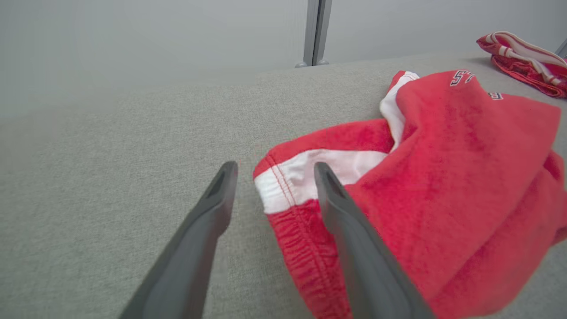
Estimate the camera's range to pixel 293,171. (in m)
0.124m
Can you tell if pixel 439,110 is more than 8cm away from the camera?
Yes
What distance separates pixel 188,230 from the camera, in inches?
2.7in
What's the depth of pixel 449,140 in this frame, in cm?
14.3cm
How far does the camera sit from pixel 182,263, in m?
0.059m
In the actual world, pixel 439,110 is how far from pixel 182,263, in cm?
19.2cm
